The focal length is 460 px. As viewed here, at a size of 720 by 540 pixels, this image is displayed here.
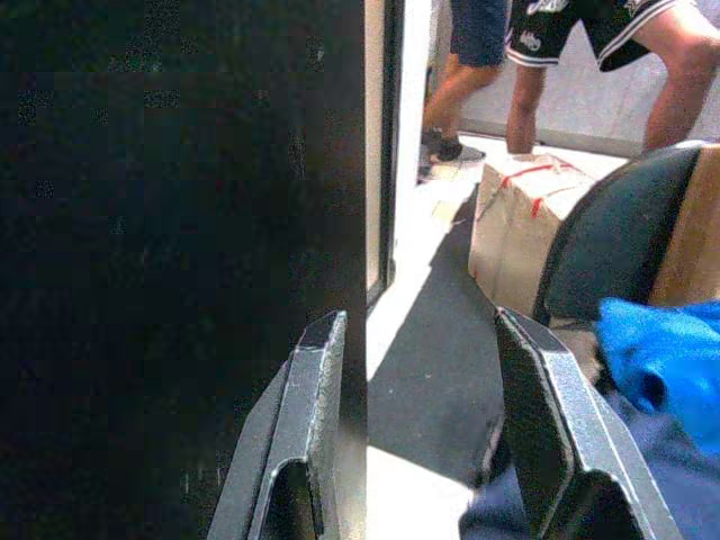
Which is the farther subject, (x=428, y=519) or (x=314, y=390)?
(x=428, y=519)

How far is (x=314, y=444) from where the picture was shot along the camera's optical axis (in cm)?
7.0

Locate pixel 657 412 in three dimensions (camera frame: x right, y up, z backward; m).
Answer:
(0.146, -0.070, -0.228)

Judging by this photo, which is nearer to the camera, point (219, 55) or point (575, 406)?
point (575, 406)

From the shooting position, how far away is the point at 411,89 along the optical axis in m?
1.039

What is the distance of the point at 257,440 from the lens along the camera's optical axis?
7.1 cm

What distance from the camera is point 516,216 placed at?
1040mm

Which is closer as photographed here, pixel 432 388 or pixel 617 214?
pixel 617 214

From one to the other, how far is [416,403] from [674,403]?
80.2cm

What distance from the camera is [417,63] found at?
3.432ft

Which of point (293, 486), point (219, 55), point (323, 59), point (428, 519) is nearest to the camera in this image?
point (293, 486)

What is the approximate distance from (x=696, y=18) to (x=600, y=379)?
3.548ft

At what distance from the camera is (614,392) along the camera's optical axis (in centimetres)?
25.0

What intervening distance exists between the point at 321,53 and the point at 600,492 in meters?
0.248

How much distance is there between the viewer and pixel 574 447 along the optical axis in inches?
2.60

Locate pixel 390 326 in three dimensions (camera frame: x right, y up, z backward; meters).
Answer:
(0.067, -0.141, -1.162)

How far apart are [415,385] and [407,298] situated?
278mm

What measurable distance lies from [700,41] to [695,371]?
3.407 ft

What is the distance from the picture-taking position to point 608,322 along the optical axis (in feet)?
0.875

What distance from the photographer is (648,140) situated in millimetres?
1104

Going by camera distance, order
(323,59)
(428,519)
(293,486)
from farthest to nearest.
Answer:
(428,519), (323,59), (293,486)

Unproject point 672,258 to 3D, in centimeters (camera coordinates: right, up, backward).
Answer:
(26.2, 1.1, -38.9)

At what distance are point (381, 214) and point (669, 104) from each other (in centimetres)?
69.8
